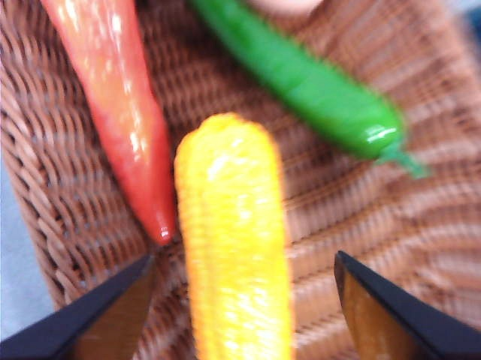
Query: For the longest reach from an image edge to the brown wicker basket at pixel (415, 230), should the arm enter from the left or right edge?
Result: Left.
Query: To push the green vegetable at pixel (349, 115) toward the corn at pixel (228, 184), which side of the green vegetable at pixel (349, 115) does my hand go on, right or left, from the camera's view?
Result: Right.
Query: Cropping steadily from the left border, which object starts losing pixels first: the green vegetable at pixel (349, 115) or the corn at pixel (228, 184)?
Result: The corn.
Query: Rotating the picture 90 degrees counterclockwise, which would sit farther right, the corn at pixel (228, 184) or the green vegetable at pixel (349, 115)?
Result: The corn.
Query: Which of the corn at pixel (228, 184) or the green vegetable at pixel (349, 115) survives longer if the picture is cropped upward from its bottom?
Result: The green vegetable.
